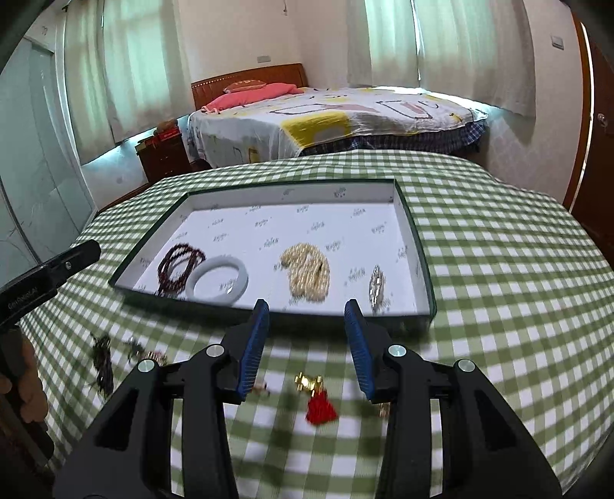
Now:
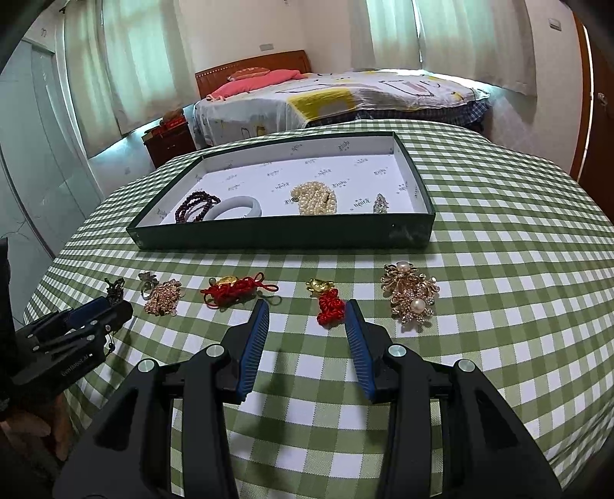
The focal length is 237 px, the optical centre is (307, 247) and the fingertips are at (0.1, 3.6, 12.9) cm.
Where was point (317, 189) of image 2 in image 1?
[309, 253]
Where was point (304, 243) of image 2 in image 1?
[293, 327]
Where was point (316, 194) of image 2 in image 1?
[308, 261]
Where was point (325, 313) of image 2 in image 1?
[314, 414]
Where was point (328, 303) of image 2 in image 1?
[316, 406]
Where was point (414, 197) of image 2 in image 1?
[415, 274]
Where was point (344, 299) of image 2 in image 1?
[333, 398]
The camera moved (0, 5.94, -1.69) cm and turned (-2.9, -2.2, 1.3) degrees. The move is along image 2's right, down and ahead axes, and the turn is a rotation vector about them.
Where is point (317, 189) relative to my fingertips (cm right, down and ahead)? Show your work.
In image 1: (309, 253)
Lens distortion: small
Without the rotation = (309, 253) rotated by (2.9, 2.2, -1.3) degrees = (318, 241)
Parallax in y = 241 - 189 = 52 px
Pixels from centre = 241 - 247 = -6 px
Depth = (focal length × move down - pixels from centre × move ahead) / parallax = (237 × 5.94 - (-6) × (-1.69)) / 52 = (1407.78 - 10.14) / 52 = 1397.64 / 52 = 26.9 cm
Right of the camera = (x - centre x) × depth / focal length = (317 - 307) × 26.9 / 237 = 1.1 cm
Down from the camera = (y - centre y) × depth / focal length = (189 - 247) × 26.9 / 237 = -6.6 cm
From the fingertips = (right, down, depth) - fingertips = (1.1, -6.6, 26.9) - (0.1, 3.6, 12.9) = (1.0, -10.2, 14.0) cm
Between the fingers? no
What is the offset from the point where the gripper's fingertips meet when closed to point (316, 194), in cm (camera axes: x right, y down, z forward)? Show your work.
In image 1: (308, 261)
Lens distortion: small
Without the rotation = (308, 261) rotated by (2.9, 2.2, -1.3) degrees = (317, 249)
Parallax in y = 249 - 194 = 55 px
Pixels from centre = 249 - 247 = 2 px
Depth = (focal length × move down - pixels from centre × move ahead) / parallax = (237 × 5.94 - 2 × (-1.69)) / 55 = (1407.78 - (-3.38)) / 55 = 1411.16 / 55 = 25.7 cm
Right of the camera ≈ 1.0 cm
Down from the camera ≈ -5.9 cm
From the fingertips = (right, down, depth) - fingertips = (1.0, -5.9, 25.7) - (0.1, 3.6, 12.9) = (0.9, -9.5, 12.8) cm
Between the fingers? no
